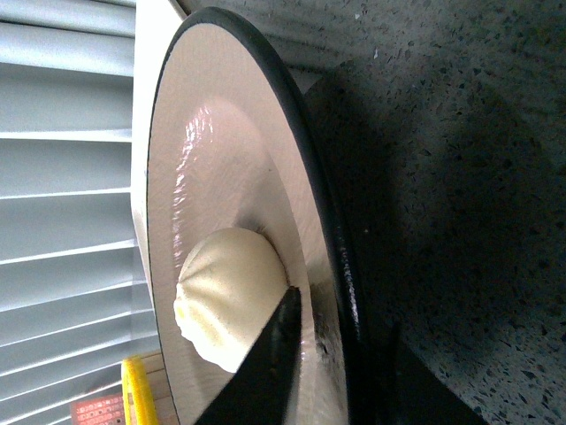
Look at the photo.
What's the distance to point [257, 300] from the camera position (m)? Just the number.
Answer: 0.126
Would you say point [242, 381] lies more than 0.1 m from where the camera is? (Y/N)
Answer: N
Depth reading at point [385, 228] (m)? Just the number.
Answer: 0.127
